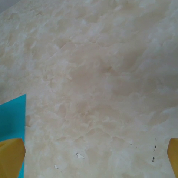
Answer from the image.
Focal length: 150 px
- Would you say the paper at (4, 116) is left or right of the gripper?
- Left
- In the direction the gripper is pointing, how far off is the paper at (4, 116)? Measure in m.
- Roughly 0.23 meters
